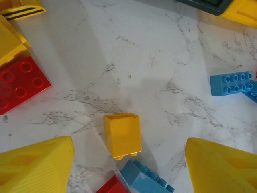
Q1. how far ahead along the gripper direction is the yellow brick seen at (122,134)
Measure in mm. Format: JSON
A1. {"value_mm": 50}

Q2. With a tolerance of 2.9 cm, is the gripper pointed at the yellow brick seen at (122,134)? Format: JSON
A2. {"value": false}

